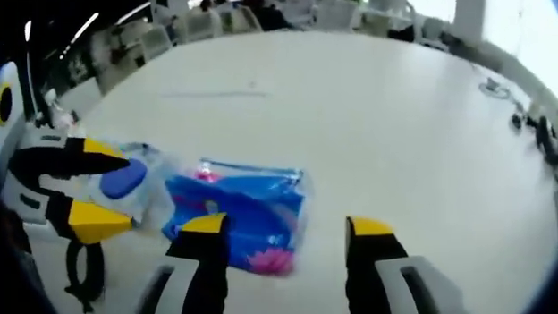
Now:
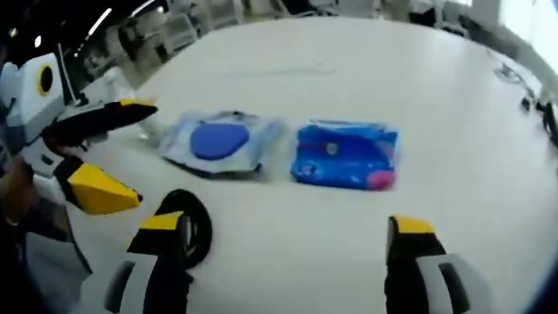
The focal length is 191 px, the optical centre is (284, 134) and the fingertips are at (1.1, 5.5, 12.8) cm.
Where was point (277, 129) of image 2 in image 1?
[168, 169]
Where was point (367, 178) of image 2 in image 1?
[251, 259]
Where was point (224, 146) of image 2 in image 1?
[121, 185]
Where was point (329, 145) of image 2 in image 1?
[208, 202]
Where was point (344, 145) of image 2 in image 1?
[227, 205]
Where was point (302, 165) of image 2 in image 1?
[175, 225]
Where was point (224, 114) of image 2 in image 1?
[133, 147]
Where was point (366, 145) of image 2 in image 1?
[256, 207]
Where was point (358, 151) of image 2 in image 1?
[246, 214]
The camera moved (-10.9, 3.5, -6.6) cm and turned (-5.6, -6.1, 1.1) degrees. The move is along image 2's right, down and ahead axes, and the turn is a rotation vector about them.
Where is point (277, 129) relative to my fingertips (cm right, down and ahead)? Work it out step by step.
In image 1: (168, 169)
Lens distortion: too large to triangulate
Estimated depth ≈ 27.2 cm
Right of the camera = (x − centre x) × depth ÷ focal length = (277 − 284) × 27.2 ÷ 191 = -1.0 cm
Down from the camera = (y − centre y) × depth ÷ focal length = (129 − 134) × 27.2 ÷ 191 = -0.7 cm
Offset = (right, down, depth) − fingertips = (-1.0, -0.7, 27.2) − (1.1, 5.5, 12.8) = (-2.1, -6.2, 14.4) cm
Would closing now pinch that exact spot? no
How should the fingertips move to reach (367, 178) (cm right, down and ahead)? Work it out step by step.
In image 1: (251, 259)
Lens distortion: too large to triangulate
Estimated depth ≈ 20.6 cm
Right of the camera ≈ 9.8 cm
Down from the camera ≈ 5.2 cm
Offset = (right, down, depth) − fingertips = (9.8, 5.2, 20.6) − (1.1, 5.5, 12.8) = (8.7, -0.3, 7.8) cm
Would closing now pinch that exact spot? no
